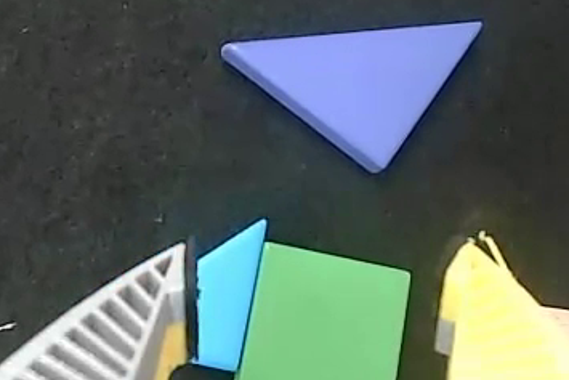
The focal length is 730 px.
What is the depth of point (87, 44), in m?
0.17
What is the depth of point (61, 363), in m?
0.10
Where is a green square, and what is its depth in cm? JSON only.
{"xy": [324, 334], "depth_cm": 15.8}
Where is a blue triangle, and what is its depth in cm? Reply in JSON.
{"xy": [363, 80], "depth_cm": 17.2}
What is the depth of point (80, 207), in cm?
16.4
